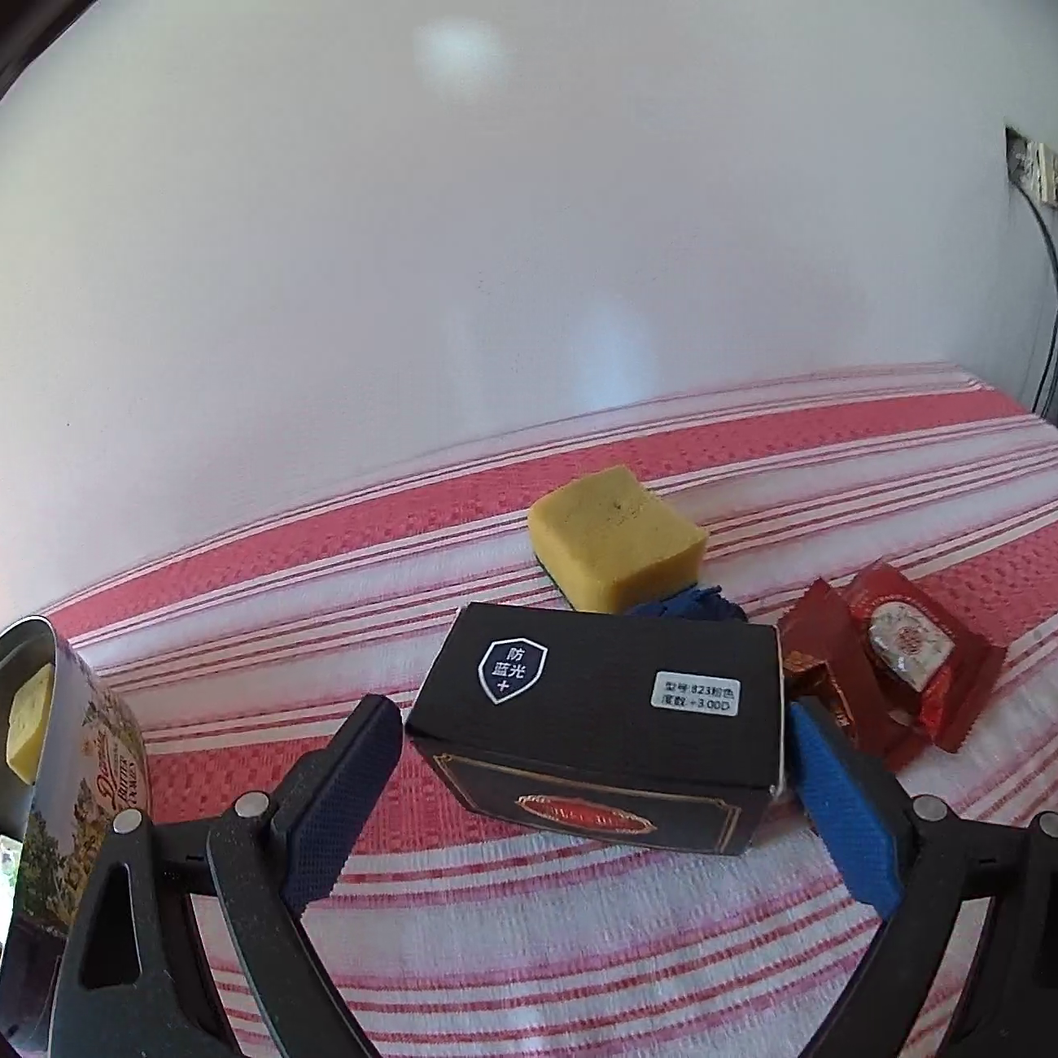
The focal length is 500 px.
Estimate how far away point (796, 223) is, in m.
0.28
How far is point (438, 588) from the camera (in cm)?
23.1
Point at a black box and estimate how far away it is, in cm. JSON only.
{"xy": [598, 691], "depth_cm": 11.3}
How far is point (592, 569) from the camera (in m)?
0.18
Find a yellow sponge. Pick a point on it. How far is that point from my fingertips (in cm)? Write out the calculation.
Where the fingertips would meet: at (582, 695), depth ≈ 13.1 cm
Yellow sponge: at (616, 537), depth ≈ 19.3 cm
Forward = object depth - fingertip depth = 19.3 - 13.1 = 6.2 cm
Right of the fingertips ≈ 1.3 cm
Down from the fingertips ≈ -4.5 cm
Straight-line distance = √(forward² + right² + down²) = √(6.2² + 1.3² + (-4.5)²) = 7.8 cm
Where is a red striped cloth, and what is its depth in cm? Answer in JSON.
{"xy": [501, 937], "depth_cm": 11.5}
